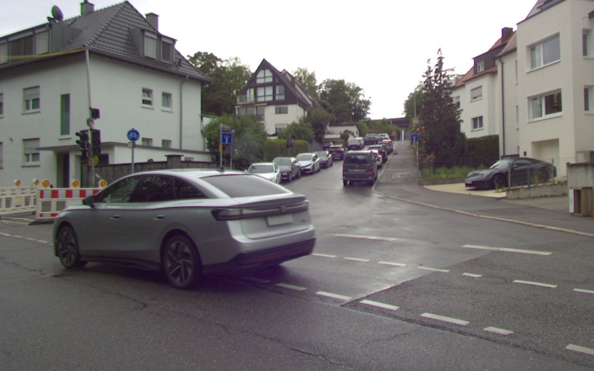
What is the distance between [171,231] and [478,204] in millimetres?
13176

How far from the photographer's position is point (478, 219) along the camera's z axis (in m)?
12.3

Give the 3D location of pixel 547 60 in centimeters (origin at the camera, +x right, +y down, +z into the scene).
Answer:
(1565, -756, 2772)

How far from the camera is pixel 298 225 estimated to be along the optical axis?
5199mm

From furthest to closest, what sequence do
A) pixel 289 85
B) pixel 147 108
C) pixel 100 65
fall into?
pixel 289 85, pixel 147 108, pixel 100 65

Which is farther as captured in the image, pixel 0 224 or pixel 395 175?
pixel 395 175

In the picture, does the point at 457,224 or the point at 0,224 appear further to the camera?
the point at 0,224

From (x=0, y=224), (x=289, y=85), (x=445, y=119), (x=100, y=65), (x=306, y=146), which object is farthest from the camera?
(x=289, y=85)

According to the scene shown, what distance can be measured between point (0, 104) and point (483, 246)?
3120 centimetres

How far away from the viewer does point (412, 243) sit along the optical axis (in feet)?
29.4

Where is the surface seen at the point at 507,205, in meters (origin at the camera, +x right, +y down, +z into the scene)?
(7.40, 0.67, 15.87)

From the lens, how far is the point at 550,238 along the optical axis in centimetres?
868

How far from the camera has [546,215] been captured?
1276 cm

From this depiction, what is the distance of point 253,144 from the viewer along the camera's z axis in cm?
2783

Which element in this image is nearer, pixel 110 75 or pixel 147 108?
pixel 110 75

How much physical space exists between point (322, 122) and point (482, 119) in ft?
60.2

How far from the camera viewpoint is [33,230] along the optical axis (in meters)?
13.6

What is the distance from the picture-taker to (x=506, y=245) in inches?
329

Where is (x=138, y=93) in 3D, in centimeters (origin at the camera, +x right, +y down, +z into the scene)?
(-913, -523, 2755)

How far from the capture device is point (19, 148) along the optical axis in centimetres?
2849

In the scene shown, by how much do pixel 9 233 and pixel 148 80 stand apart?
665 inches

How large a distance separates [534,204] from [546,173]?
6.39 meters

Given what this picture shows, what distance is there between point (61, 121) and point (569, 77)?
27699 mm
